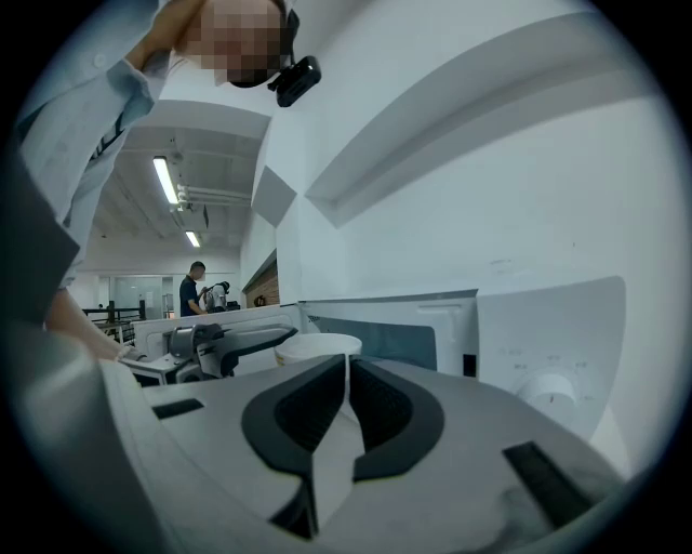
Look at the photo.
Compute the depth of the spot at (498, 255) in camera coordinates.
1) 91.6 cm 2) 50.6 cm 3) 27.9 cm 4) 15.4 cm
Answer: 3
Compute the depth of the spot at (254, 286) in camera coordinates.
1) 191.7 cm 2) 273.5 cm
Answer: 2
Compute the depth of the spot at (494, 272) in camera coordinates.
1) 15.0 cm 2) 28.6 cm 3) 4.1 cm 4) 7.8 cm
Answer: 2
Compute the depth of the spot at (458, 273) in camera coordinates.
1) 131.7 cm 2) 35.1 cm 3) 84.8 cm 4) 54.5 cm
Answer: 2
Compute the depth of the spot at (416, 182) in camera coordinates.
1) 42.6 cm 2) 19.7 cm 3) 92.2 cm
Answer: 1
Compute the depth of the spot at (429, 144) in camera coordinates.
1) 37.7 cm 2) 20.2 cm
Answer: 1
